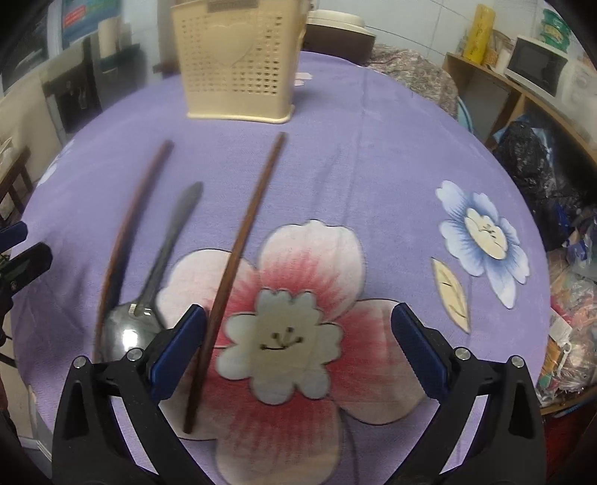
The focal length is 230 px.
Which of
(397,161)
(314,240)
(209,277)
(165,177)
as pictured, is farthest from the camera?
(397,161)

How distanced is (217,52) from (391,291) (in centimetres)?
26.9

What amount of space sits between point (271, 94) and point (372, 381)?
10.39 inches

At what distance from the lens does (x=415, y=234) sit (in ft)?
0.53

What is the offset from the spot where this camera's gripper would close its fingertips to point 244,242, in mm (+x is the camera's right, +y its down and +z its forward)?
(-36, -35, 13)

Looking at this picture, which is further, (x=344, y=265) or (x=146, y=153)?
(x=146, y=153)

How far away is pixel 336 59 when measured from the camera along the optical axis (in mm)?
445

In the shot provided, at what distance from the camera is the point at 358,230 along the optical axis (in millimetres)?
158

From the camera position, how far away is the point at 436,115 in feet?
1.11

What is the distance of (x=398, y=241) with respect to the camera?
6.15 inches

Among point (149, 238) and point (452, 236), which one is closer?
point (149, 238)

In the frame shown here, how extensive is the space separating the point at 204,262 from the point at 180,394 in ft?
0.26

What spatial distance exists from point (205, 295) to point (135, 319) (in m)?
0.05

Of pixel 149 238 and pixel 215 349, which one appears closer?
pixel 215 349

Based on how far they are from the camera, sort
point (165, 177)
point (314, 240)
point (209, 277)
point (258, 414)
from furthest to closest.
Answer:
point (165, 177)
point (314, 240)
point (209, 277)
point (258, 414)

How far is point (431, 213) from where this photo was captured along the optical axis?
17.8 cm

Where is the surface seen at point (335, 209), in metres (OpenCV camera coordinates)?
(0.027, -0.023, 0.167)

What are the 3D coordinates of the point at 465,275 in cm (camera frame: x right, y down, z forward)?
(13.0, 2.7, 14.4)

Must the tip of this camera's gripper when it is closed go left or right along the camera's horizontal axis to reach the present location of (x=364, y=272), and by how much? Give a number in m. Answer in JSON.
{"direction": "right", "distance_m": 0.039}

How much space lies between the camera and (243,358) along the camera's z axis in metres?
0.10

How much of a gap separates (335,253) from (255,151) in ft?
0.41

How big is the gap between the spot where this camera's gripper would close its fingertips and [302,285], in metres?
0.01

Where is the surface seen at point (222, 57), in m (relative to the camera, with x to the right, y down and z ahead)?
(-0.079, -0.189, 0.170)

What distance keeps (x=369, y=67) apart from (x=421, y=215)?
722 millimetres

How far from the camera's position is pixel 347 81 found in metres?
0.37

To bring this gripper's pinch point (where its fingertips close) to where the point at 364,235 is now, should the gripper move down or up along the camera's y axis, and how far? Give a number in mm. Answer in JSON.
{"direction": "up", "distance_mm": 40}

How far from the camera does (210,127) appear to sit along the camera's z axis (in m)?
0.22
